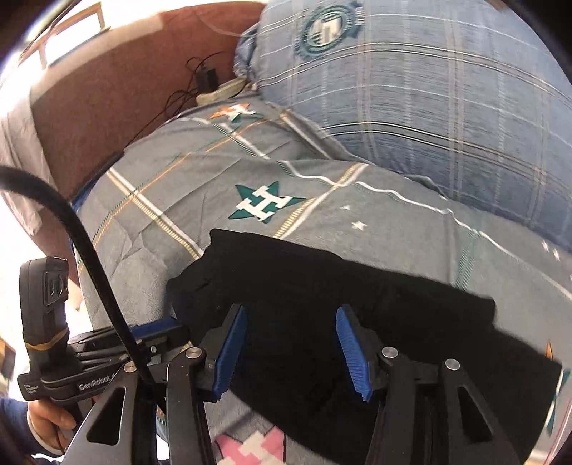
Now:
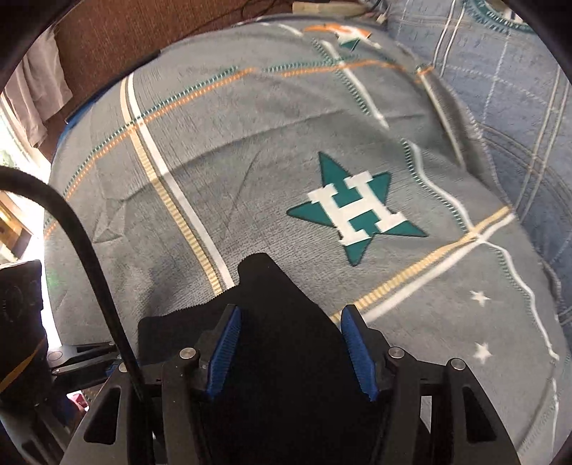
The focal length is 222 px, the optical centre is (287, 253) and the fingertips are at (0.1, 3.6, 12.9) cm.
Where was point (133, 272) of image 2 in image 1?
[153, 263]
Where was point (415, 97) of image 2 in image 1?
[282, 133]
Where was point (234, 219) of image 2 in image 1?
[203, 228]
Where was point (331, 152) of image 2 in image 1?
[242, 182]
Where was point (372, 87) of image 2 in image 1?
[256, 139]
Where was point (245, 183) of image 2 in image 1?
[203, 210]
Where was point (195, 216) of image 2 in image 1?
[182, 232]
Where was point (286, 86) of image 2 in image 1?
[209, 157]
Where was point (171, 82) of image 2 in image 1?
[147, 167]
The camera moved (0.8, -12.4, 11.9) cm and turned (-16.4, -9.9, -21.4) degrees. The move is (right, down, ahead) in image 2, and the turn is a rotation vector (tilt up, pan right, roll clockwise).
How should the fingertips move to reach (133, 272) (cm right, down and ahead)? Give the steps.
Match in image 1: (153, 263)
Lens distortion: too large to triangulate
Depth by eye ≈ 13.1 cm
Right of the camera ≈ -11.1 cm
Down from the camera ≈ 1.3 cm
Offset = (right, down, depth) - fingertips = (-11.1, 1.3, 13.1) - (0.1, 3.6, 12.9) = (-11.2, -2.3, 0.2) cm
Would closing now pinch that exact spot? no
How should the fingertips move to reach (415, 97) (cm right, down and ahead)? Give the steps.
Match in image 1: (282, 133)
Lens distortion: too large to triangulate
Depth by eye ≈ 16.6 cm
Right of the camera ≈ 14.1 cm
Down from the camera ≈ -17.2 cm
Offset = (right, down, depth) - fingertips = (14.1, -17.2, 16.6) - (0.1, 3.6, 12.9) = (14.0, -20.8, 3.7) cm
Would closing now pinch that exact spot? no
